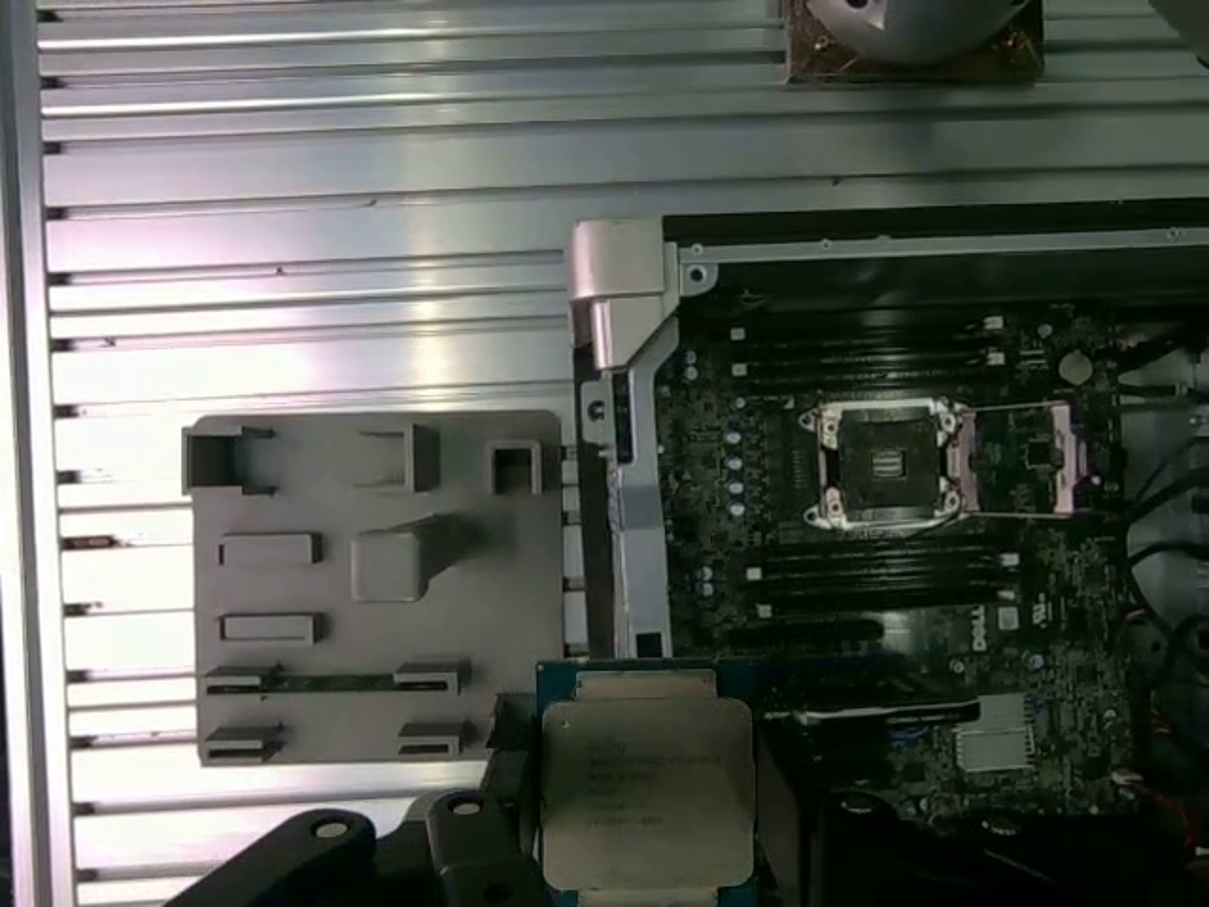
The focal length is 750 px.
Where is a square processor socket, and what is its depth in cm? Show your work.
Pixel: (888, 467)
Edges: (821, 465), (959, 463)
Size in pixels = sqrt((959 - 821)^2 + (465 - 463)^2) = 138 px
True size ≈ 8.1 cm
Depth = focal length * true size / size in pixels = 750 * 8.1 / 138 = 44.0 cm
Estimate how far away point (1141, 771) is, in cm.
44.4
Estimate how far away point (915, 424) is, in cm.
44.0
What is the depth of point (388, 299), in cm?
45.5
